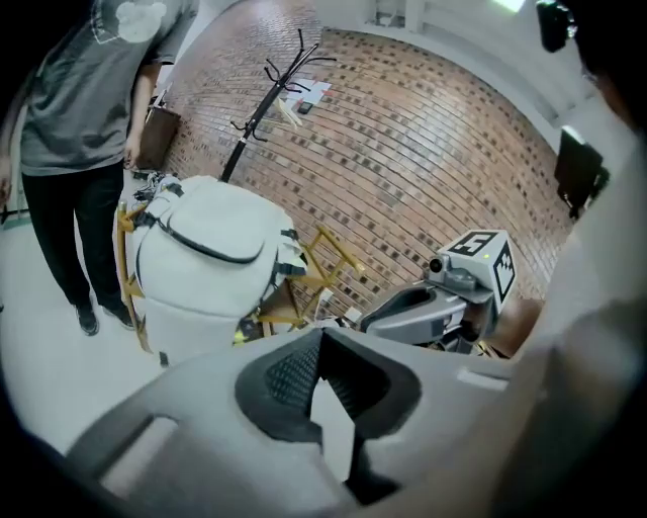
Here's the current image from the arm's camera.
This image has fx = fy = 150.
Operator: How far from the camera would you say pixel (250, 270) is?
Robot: The z-distance from the camera to pixel (250, 270) is 33.8 centimetres.
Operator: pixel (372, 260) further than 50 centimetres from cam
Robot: Yes.
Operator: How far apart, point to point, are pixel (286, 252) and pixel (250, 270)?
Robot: The straight-line distance between pixel (286, 252) and pixel (250, 270) is 11.1 centimetres.
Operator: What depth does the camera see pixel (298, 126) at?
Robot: Pixel (298, 126) is at a depth of 86.0 centimetres.
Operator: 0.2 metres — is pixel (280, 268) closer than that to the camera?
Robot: No.
